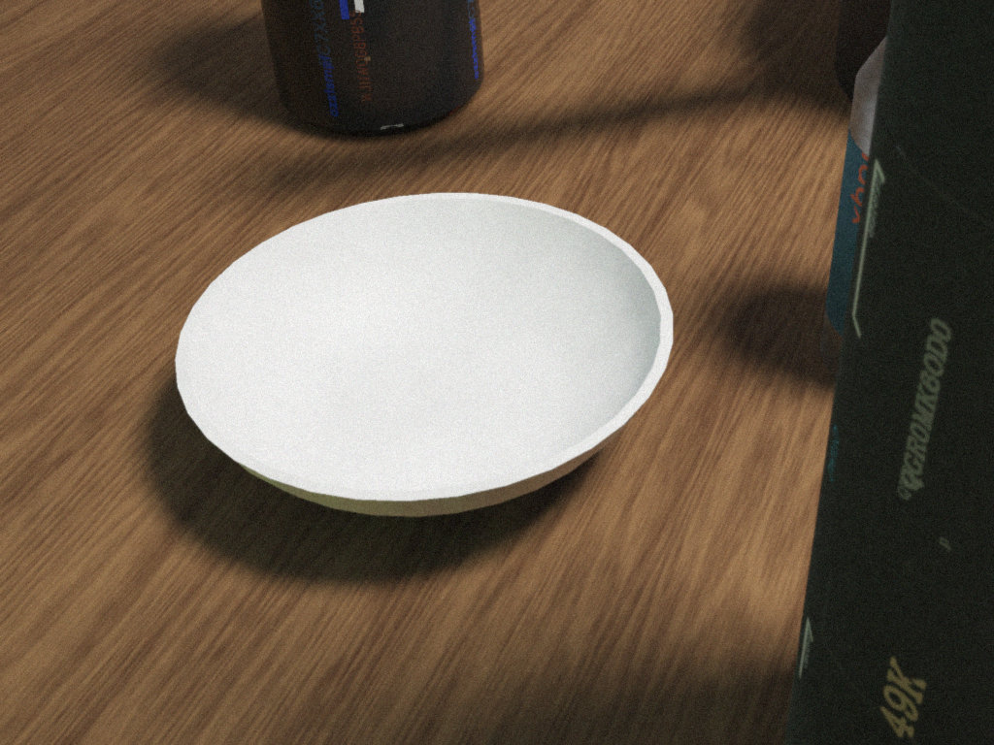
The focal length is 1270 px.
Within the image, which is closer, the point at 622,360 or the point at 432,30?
the point at 622,360

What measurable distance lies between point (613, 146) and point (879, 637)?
0.291 meters

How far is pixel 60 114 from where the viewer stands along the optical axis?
1.625ft

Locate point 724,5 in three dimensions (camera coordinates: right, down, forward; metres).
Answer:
(0.096, -0.155, 0.537)

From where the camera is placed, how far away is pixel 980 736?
0.180 meters

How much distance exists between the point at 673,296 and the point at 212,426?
0.149 meters

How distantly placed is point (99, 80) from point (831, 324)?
0.324 metres

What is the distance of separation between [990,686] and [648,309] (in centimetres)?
17.1

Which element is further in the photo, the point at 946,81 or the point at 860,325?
the point at 860,325

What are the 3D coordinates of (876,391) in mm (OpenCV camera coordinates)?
(50, 2, 168)

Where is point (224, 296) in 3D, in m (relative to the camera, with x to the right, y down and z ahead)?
(-0.074, -0.021, 0.345)

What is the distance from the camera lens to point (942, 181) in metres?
0.142

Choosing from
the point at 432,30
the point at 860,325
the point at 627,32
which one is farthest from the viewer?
the point at 627,32

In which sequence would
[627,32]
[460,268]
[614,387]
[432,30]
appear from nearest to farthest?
1. [614,387]
2. [460,268]
3. [432,30]
4. [627,32]

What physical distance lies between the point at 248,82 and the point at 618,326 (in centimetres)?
23.5

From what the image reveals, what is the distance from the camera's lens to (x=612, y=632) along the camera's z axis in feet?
0.936

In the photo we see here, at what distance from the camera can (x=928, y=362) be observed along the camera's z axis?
15.5 cm

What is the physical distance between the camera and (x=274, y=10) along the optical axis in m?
0.446

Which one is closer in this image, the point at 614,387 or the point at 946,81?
the point at 946,81

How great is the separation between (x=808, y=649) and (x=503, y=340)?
16.5cm

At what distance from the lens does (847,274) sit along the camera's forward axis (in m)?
0.326

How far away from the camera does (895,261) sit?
15.5 cm

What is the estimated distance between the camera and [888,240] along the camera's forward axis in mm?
157
